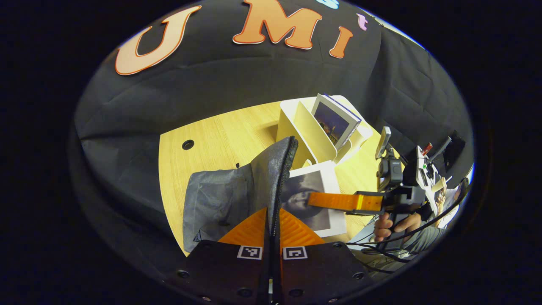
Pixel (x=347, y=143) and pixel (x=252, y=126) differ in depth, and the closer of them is pixel (x=347, y=143).
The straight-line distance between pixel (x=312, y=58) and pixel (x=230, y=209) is 81 centimeters.
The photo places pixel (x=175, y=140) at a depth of 50 centimeters.
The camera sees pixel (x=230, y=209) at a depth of 32 centimeters.
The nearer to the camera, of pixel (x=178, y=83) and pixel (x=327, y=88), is pixel (x=178, y=83).
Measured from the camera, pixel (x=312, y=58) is 49 centimeters away.
